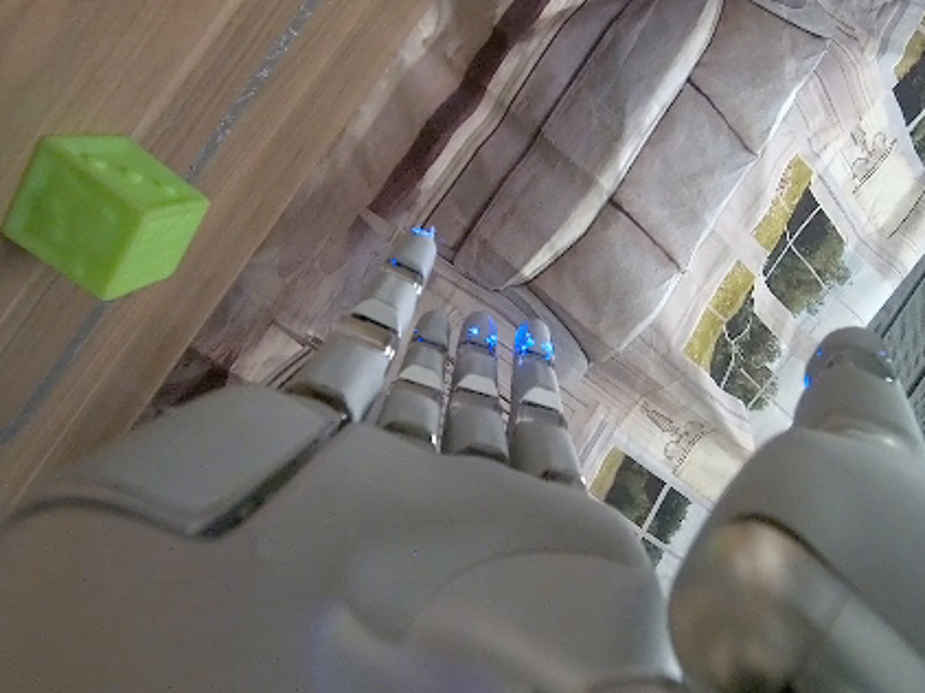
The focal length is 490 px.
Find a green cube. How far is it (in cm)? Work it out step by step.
Pixel: (108, 213)
Endpoints: (62, 273), (143, 151)
Span in the image = √((143 − 62)² + (273 − 151)²) = 146 px
Physical span ≈ 7.3 cm
Depth = focal length × physical span ÷ span in the image = 490 × 7.3 ÷ 146 = 24.5 cm
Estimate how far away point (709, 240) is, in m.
0.68
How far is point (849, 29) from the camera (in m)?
0.71
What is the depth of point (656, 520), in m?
0.80
